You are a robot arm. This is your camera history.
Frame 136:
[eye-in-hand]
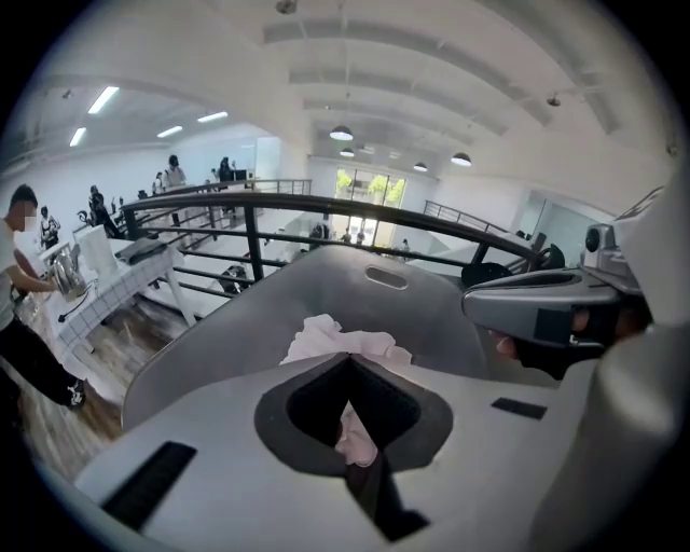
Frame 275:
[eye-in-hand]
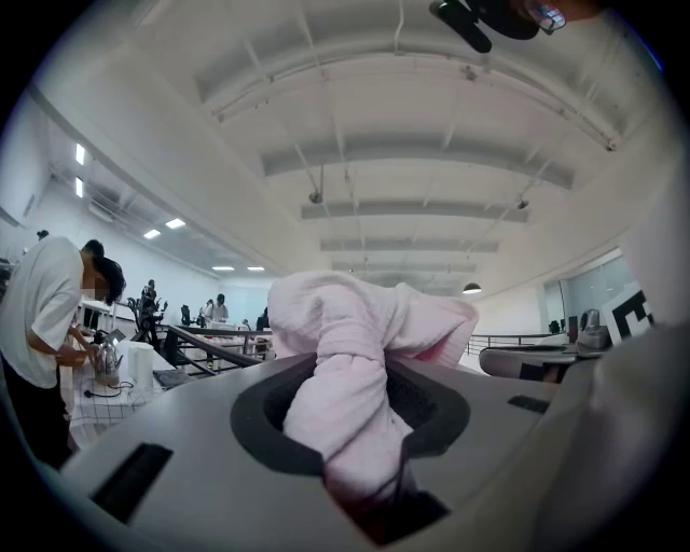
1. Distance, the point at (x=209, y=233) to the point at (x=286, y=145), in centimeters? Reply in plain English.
Straight line: 165 centimeters.
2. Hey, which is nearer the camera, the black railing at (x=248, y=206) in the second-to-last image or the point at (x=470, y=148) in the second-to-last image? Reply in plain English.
The black railing at (x=248, y=206) in the second-to-last image, it seems.
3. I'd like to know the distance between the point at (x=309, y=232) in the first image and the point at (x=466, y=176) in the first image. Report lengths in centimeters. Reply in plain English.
That's roughly 728 centimeters.
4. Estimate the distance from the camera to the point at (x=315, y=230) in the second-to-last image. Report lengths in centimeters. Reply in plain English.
Around 788 centimeters.
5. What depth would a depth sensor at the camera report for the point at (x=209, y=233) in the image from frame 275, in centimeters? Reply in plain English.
Roughly 162 centimeters from the viewpoint.
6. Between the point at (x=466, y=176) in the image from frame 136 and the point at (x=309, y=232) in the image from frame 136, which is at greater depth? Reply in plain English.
The point at (x=309, y=232) in the image from frame 136 sits farther back.
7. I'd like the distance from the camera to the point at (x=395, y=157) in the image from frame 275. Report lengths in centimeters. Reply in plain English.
Around 192 centimeters.
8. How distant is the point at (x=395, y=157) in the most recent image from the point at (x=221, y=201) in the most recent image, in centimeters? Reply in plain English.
Approximately 240 centimeters.
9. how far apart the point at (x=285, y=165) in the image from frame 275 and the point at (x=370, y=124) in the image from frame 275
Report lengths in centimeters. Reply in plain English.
Somewhere around 143 centimeters.
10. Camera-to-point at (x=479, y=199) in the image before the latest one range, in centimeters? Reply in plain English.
Somewhere near 424 centimeters.
